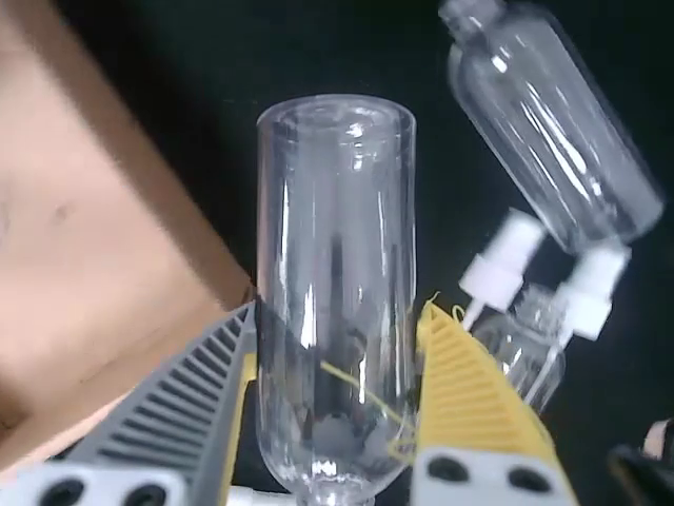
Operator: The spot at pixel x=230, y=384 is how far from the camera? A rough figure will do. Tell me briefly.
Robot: Roughly 12 centimeters from the viewpoint.
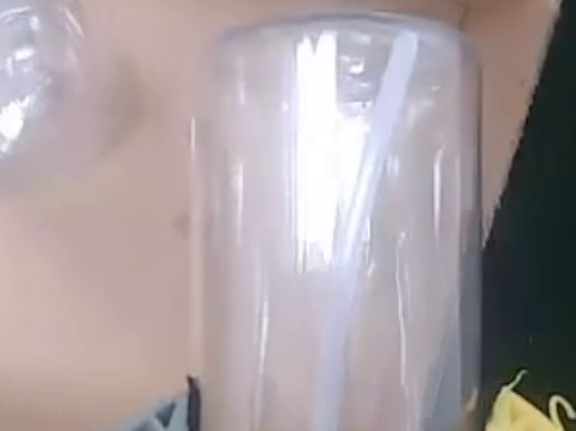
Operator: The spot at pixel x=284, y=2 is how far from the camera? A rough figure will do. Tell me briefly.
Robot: Roughly 21 centimeters from the viewpoint.
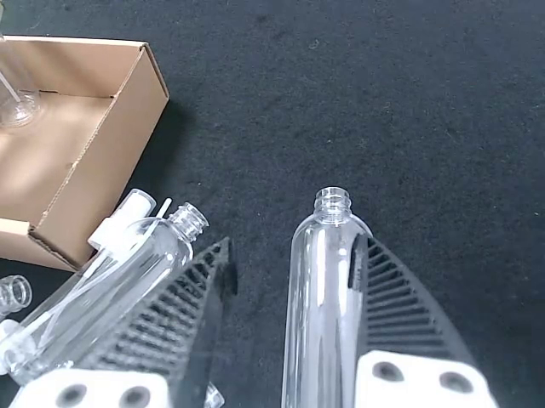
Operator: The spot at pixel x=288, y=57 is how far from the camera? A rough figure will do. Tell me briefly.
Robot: Roughly 31 centimeters from the viewpoint.
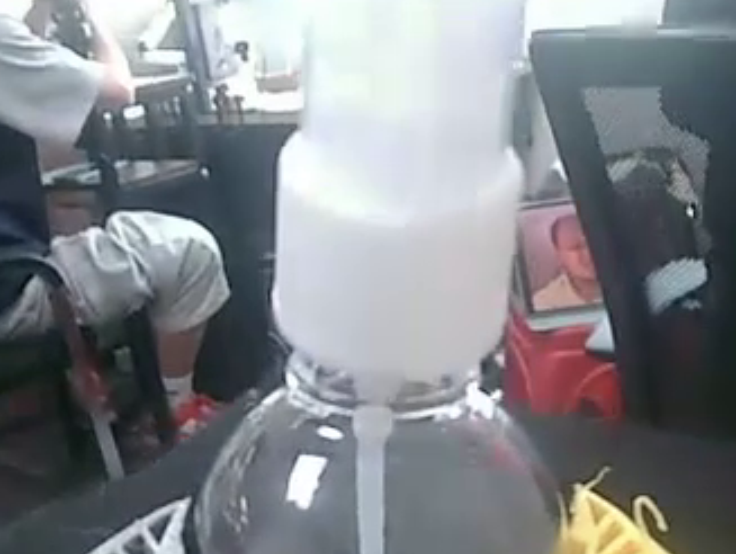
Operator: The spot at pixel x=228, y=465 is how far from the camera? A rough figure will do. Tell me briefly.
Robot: Roughly 11 centimeters from the viewpoint.
